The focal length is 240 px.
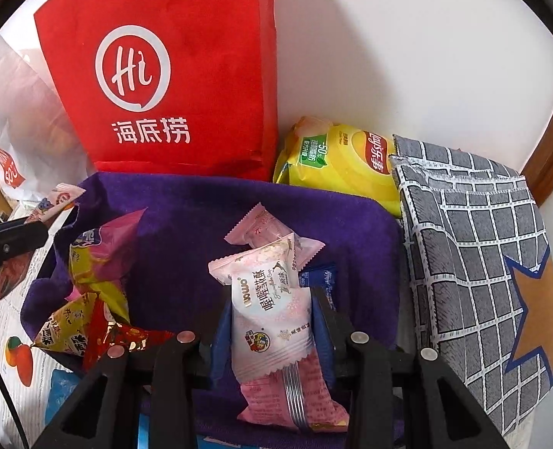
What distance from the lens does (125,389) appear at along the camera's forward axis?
0.047 metres

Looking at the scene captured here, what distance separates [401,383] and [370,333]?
0.293 feet

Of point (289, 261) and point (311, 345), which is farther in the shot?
point (289, 261)

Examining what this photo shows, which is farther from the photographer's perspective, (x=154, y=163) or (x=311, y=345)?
(x=154, y=163)

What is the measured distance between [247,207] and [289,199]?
4.0cm

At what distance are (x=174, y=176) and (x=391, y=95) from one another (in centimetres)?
26.2

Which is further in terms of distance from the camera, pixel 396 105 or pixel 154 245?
pixel 396 105

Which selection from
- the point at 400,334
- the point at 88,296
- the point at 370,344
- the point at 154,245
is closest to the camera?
the point at 370,344

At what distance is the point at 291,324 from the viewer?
99 mm

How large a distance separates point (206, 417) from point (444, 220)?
260 millimetres

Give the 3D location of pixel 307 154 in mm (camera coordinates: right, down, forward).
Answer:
(30, -69, 224)

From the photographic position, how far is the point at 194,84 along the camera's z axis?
0.474 ft

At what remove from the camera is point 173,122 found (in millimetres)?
175

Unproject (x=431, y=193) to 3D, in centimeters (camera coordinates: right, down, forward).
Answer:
(14.0, -2.9, 18.1)

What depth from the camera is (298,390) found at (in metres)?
0.104

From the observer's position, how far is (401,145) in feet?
0.733

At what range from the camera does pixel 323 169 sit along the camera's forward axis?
0.220 m

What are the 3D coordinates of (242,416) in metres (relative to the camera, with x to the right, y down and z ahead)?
(-0.021, 0.119, 0.111)

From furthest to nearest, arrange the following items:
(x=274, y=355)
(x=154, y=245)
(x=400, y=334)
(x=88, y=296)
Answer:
(x=154, y=245)
(x=400, y=334)
(x=88, y=296)
(x=274, y=355)

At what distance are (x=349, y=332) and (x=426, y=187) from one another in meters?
0.169

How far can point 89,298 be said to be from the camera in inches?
4.88

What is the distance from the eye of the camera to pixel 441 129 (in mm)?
247

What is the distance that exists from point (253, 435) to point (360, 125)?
325 millimetres
